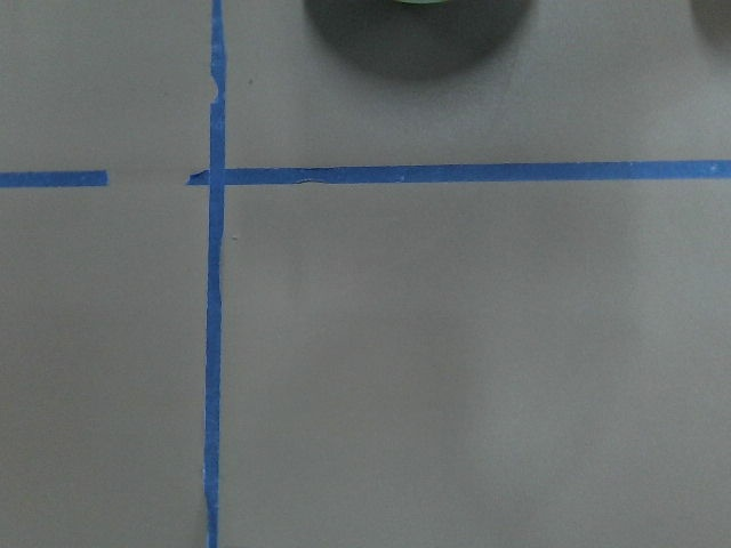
Question: Checking: how far is the spot at pixel (222, 314) from my camera right now? Roughly is fine. Tell me briefly.
Answer: 324 mm from the camera.

Question: Estimate how far from the lens the spot at pixel (38, 50) is. Roughly is fine. Answer in a sentence.
Answer: I'd estimate 339 mm.

Question: Say the depth of the spot at pixel (651, 147). Roughly is fine. Answer in a sentence.
Answer: I'd say 293 mm.

